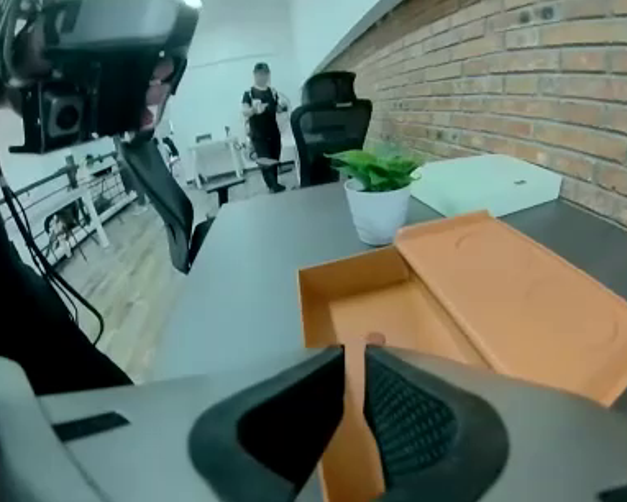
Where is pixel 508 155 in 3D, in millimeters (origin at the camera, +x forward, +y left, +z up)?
(544, -555, 269)

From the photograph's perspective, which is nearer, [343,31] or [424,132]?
[424,132]

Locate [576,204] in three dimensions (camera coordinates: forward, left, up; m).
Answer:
(0.375, -0.603, 0.092)

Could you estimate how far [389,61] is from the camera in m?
1.045

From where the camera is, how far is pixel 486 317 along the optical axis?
0.540ft

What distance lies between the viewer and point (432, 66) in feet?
2.432

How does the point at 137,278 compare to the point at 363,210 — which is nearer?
the point at 363,210

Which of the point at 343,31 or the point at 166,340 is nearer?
the point at 166,340

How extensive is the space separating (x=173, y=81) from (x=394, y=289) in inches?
12.07

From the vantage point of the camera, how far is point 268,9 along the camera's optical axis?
10.380 ft

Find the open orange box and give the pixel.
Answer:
(312,320)

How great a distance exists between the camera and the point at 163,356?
0.909 ft

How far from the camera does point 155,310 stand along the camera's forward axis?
1.632 meters

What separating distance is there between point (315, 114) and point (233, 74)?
3.905 metres

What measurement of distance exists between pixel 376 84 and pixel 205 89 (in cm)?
396.8

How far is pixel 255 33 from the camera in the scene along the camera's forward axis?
3.398 metres

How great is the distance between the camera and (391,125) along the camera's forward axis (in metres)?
1.243

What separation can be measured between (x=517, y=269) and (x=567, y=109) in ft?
1.673
